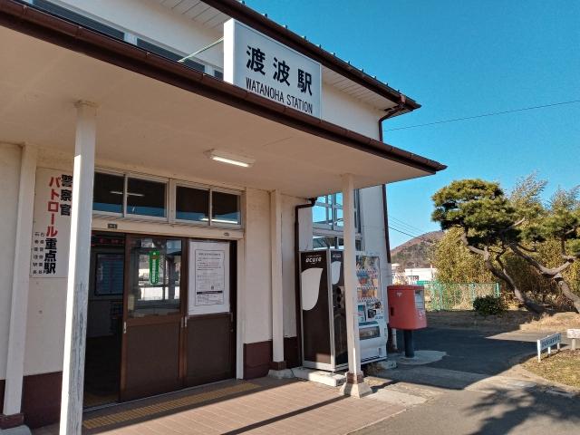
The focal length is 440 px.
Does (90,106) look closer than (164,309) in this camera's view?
Yes

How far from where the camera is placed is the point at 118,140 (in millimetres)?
4945

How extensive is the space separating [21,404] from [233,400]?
2507 mm

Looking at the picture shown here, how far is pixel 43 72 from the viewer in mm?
3389

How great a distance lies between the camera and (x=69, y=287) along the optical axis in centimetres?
364

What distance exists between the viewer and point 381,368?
7672mm

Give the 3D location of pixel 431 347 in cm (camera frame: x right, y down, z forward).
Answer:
(335, 307, 1037)

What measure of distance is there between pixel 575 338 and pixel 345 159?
7026 millimetres

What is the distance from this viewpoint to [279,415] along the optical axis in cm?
540

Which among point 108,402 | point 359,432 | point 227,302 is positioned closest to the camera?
point 359,432

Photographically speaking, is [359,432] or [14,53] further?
[359,432]

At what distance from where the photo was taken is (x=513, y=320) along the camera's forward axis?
14602mm

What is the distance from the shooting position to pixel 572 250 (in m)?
13.4

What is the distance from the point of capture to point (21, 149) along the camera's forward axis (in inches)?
196

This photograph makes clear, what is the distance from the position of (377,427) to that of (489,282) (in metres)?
17.0

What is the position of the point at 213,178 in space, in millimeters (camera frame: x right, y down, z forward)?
(-1180, -607, 6770)

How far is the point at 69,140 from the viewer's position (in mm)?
4922

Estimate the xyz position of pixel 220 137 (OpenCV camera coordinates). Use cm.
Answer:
(-78, -90, 492)

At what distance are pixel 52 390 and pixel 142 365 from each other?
3.96 feet

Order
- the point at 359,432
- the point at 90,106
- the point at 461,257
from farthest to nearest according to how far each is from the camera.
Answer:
1. the point at 461,257
2. the point at 359,432
3. the point at 90,106

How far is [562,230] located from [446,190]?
3755 millimetres

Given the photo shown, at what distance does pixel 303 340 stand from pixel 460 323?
910 cm

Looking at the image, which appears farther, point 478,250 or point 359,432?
point 478,250
